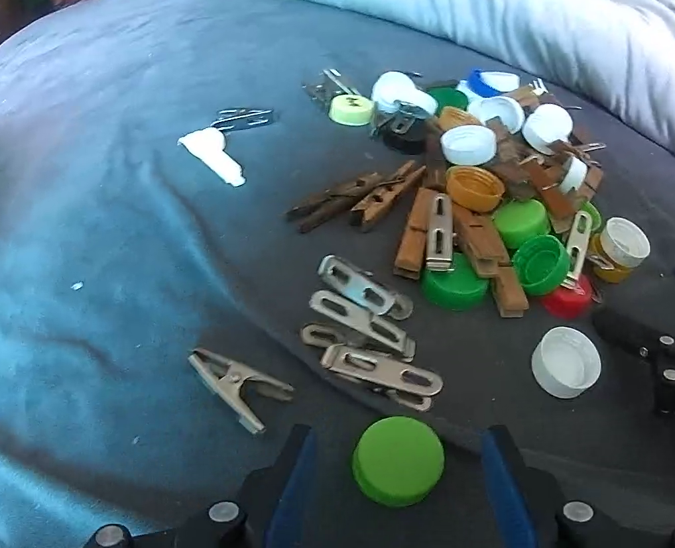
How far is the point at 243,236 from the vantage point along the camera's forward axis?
19.4 cm

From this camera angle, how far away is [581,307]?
0.171 meters

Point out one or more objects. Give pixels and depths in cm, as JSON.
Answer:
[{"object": "lone metal clip", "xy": [237, 380], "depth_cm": 13.6}, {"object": "white scrap", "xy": [211, 155], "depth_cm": 23.2}, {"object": "white cap", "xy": [567, 362], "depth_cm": 14.8}, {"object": "green cap", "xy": [398, 460], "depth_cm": 11.6}]

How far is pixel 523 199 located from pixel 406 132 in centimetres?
9.2

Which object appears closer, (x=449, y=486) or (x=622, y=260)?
(x=449, y=486)

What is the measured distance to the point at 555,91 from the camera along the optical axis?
1.208 feet

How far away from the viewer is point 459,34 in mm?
414

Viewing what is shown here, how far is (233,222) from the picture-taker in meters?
0.201

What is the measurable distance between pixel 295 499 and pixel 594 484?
0.380ft

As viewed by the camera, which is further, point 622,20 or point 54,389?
point 622,20

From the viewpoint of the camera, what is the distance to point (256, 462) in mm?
123

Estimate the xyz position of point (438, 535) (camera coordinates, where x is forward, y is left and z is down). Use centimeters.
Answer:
(10.8, -3.1, 8.4)

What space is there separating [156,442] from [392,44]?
0.440 m

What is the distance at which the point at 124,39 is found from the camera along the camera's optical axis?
452 millimetres

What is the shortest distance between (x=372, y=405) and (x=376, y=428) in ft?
0.052

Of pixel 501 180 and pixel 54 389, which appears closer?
pixel 54 389

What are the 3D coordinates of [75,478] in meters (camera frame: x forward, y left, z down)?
(0.109, 0.098, 0.067)

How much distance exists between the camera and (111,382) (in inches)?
5.45
